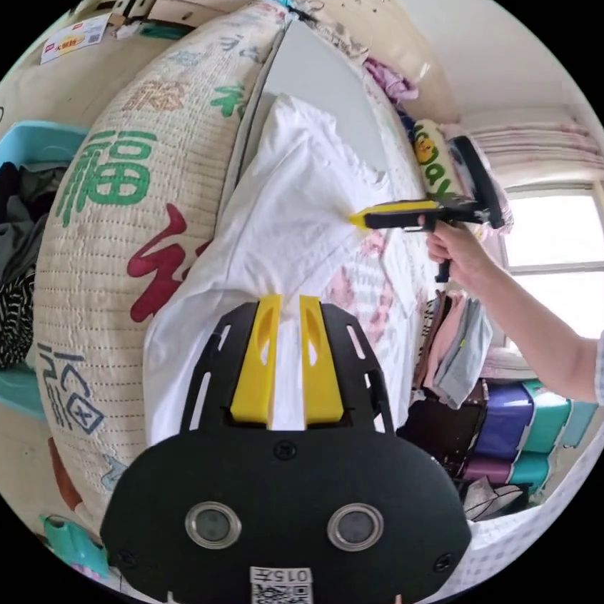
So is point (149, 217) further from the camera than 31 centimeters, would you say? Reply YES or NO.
NO.
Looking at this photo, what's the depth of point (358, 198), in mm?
It's about 356 millimeters away.
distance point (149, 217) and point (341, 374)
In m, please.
About 0.193 meters.
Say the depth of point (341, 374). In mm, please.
About 77 millimeters.
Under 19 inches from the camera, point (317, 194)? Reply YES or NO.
YES.
